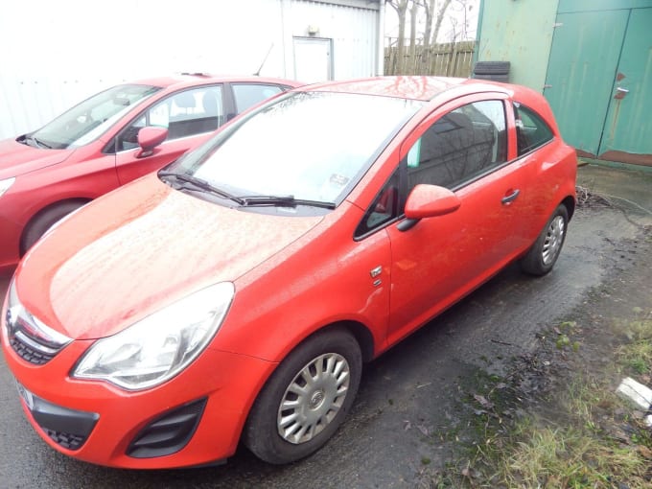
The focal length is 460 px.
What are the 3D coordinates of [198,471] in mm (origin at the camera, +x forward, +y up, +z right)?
(2098, -1035, -580)

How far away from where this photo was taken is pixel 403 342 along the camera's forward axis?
304 centimetres

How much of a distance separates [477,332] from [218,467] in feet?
6.22

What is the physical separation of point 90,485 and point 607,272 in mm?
4060

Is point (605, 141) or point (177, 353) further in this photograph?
point (605, 141)

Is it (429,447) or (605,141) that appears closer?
(429,447)

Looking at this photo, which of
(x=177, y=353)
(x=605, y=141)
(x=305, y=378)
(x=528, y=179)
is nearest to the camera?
(x=177, y=353)

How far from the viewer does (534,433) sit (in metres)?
2.25

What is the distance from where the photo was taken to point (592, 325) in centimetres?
320

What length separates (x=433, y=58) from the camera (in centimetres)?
1112

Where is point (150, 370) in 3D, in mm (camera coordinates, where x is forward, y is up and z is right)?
(1647, -452, -631)

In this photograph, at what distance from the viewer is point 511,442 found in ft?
7.30

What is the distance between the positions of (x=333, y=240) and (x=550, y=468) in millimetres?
1420

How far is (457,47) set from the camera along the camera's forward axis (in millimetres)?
10430

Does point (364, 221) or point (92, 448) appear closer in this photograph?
point (92, 448)

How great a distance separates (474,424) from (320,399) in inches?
33.2

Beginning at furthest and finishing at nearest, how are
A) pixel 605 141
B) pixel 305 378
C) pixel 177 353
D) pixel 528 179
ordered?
1. pixel 605 141
2. pixel 528 179
3. pixel 305 378
4. pixel 177 353

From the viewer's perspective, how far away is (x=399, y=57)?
40.8 feet

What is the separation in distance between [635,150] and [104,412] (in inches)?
304

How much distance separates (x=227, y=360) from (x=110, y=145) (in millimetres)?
3056

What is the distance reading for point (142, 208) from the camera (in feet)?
8.02

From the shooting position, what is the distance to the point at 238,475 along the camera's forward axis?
2.08 m

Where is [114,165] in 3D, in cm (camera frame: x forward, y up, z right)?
(398, 69, -183)
